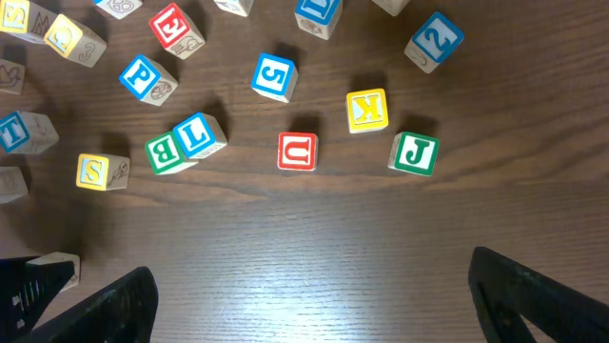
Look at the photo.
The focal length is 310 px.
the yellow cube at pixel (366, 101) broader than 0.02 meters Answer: Yes.
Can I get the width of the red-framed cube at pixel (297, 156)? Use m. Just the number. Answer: 0.032
